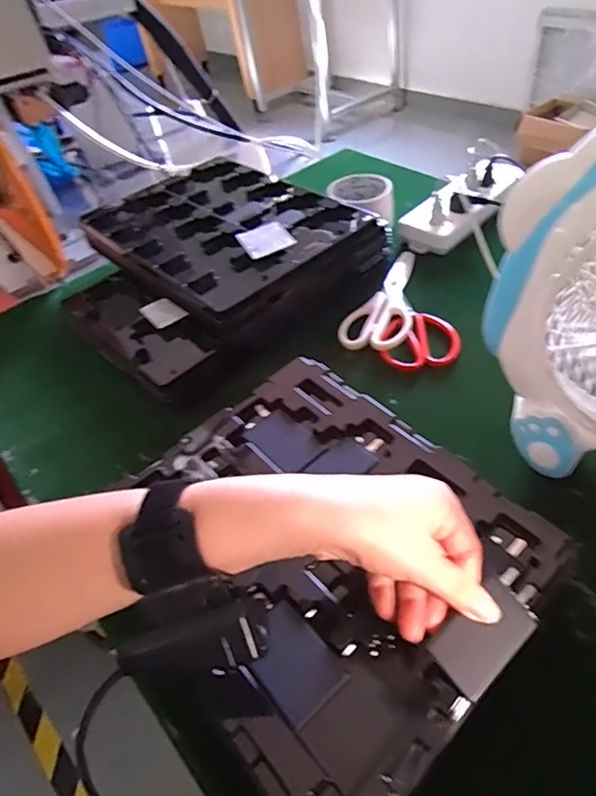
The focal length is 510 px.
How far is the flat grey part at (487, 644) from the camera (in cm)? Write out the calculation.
Edge pixels: (518, 601), (447, 677)
True span ≈ 5.9 cm
Apparent span = √((518 - 447)² + (677 - 601)²) = 104 px
Distance = focal length · true span / apparent span = 510 · 5.9 / 104 = 28.9 cm
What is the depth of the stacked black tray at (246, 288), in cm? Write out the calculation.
Edge pixels: (82, 219), (388, 243)
True span ≈ 38.6 cm
Apparent span = √((388 - 82)² + (243 - 219)²) = 307 px
Distance = focal length · true span / apparent span = 510 · 38.6 / 307 = 64.1 cm
